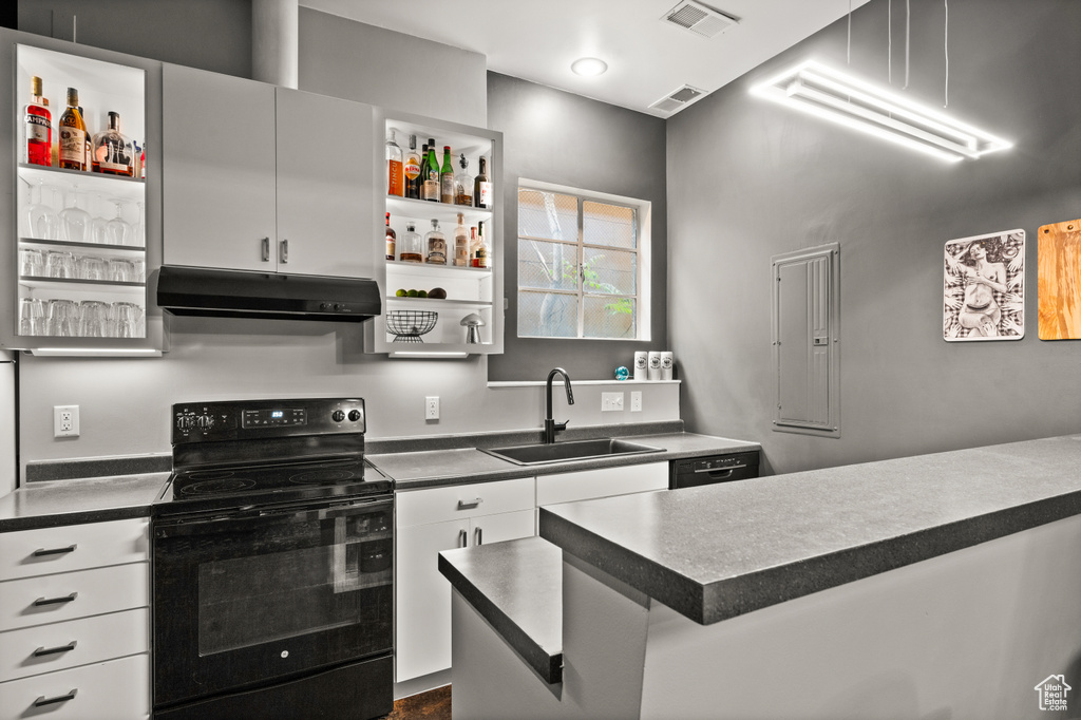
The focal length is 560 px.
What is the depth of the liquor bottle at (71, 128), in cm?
208.8
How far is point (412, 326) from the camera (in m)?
2.713
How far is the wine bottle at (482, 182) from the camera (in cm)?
287.9
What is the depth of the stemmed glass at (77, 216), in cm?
210.7
